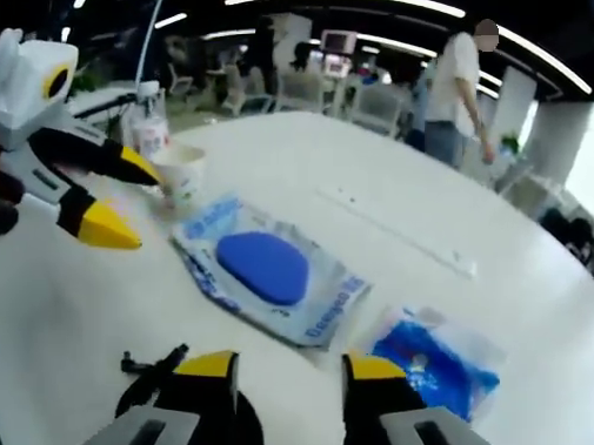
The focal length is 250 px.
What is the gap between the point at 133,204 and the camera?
321mm

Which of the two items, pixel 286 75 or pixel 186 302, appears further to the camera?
pixel 286 75

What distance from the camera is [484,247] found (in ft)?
1.24

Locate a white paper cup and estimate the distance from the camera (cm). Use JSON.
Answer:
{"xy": [178, 176], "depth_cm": 27.0}

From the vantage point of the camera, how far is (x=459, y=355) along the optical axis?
0.533 feet

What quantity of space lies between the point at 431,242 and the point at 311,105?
2536mm

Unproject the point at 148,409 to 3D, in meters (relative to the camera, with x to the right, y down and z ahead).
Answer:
(-0.045, 0.056, 0.049)

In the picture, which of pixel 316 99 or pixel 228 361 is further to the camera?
pixel 316 99

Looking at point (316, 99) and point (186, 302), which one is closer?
point (186, 302)

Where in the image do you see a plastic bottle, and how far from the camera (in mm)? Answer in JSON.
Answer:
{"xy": [147, 129], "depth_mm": 288}

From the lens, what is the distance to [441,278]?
0.29 m

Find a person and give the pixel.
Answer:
(451, 88)

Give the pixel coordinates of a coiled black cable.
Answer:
[149,376]

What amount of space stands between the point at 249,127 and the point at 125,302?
616mm

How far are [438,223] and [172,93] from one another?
4725mm

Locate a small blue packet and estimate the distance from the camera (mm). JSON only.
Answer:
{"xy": [433, 358], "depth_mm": 170}

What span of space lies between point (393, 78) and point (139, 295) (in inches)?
132.65

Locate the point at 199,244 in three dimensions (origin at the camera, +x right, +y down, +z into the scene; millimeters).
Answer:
(-109, 24, 263)

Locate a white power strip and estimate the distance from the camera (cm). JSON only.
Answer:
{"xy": [398, 233], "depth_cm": 36.0}

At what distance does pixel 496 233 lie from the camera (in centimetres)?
43.9

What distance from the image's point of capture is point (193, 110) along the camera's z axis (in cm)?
354.6

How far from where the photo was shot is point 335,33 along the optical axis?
2.63 m

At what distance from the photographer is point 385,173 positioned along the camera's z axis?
551mm
